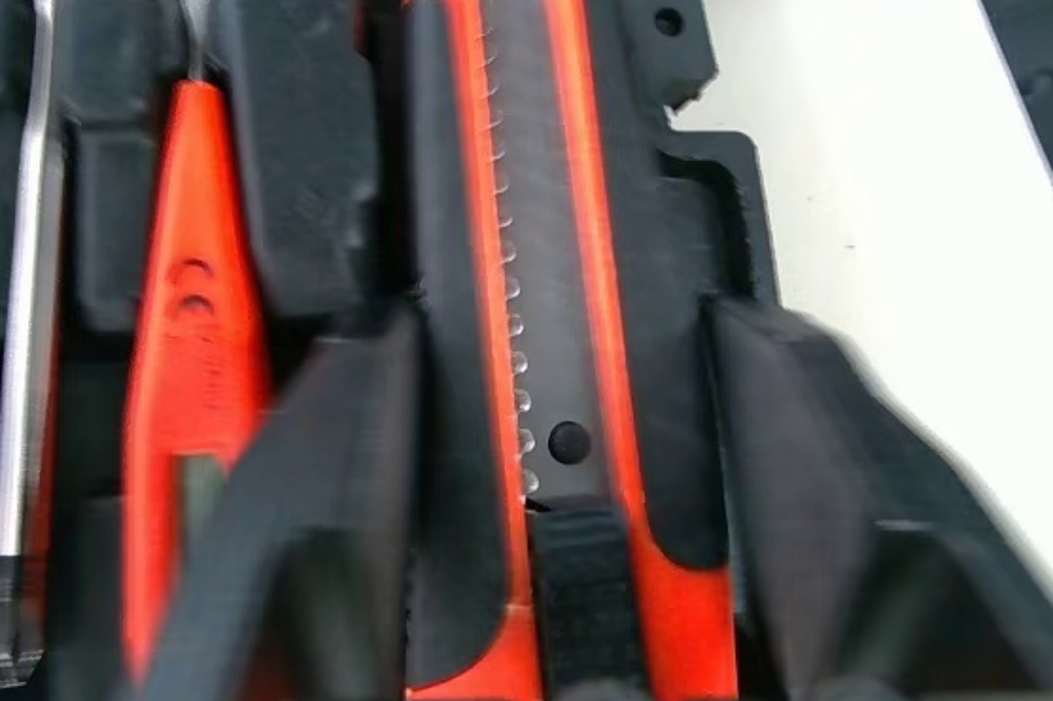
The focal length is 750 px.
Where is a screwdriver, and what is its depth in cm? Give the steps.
Position in the image: (199, 378)
Endpoints: (140, 321), (263, 337)
Apparent size = sqrt((263 - 140)**2 + (337 - 321)**2) = 124 px
Real size ~ 1.5 cm
Depth = focal length * real size / apparent size = 750 * 1.5 / 124 = 9.1 cm
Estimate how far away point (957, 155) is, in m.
0.148
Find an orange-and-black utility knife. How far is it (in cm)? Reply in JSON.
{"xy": [569, 567], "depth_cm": 8.8}
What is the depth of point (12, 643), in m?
0.084
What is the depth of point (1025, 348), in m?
0.140
